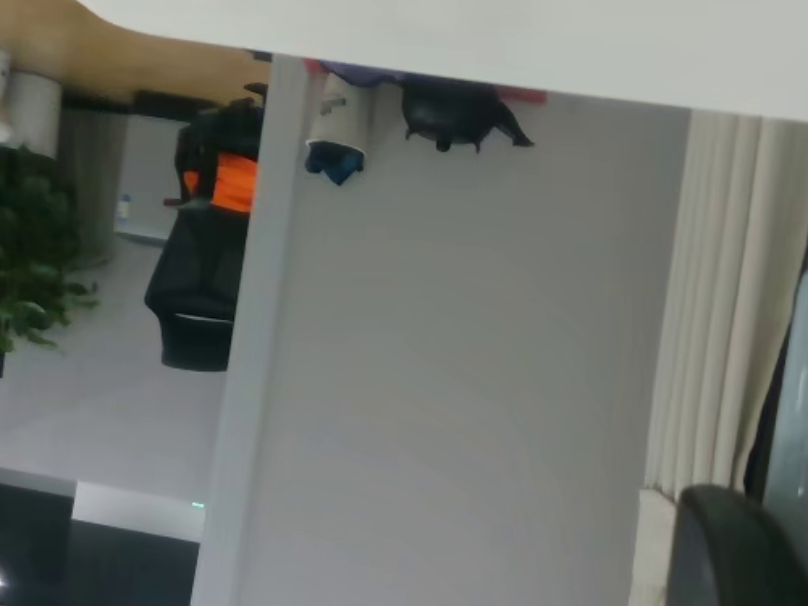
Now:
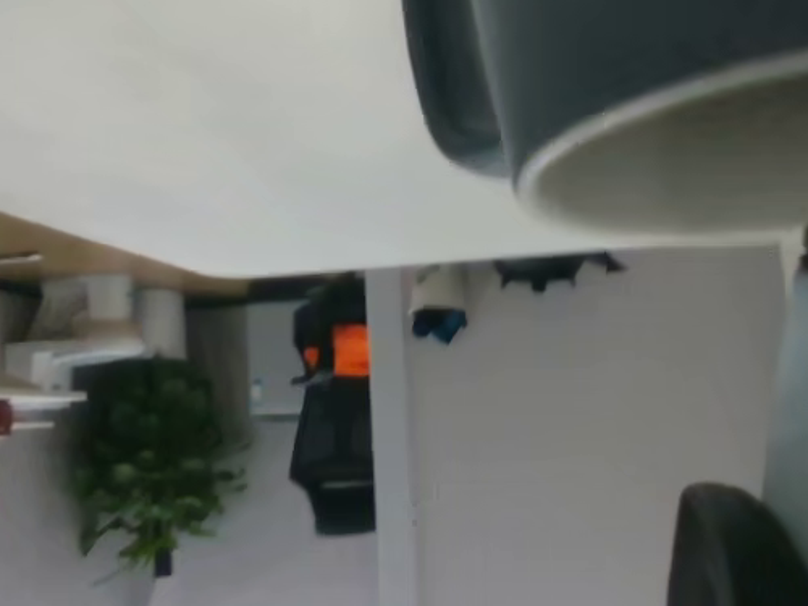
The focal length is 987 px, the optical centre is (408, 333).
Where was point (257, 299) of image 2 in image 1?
[142, 112]
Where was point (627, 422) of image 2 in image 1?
[499, 299]
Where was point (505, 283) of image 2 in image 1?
[409, 134]
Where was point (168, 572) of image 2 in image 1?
out of view
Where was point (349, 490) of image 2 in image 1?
[206, 325]
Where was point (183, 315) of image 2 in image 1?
[58, 111]
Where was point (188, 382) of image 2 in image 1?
[52, 183]
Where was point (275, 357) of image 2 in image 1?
[150, 177]
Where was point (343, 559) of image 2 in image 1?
[184, 395]
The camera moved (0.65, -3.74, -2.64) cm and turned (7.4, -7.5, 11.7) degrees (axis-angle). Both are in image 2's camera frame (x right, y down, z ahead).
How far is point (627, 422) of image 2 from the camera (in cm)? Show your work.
Same point in image 1: (499, 299)
Lens distortion: small
Without the rotation = (499, 299) rotated by (-7.4, 7.5, -11.7) degrees = (635, 395)
Shift in y = 395 − 422 = -27 px
Pixels from centre = 395 − 333 = 62 px
Depth = (focal length × move down − pixels from centre × move ahead) / shift = (987 × (-3.74) − 62 × (-2.64)) / (-27) = (-3691.38 − (-163.68)) / (-27) = -3527.7 / (-27) = 130.7 cm
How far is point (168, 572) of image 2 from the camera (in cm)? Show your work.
Same point in image 1: out of view, so can't triangulate
Depth by eye ≈ 469.2 cm
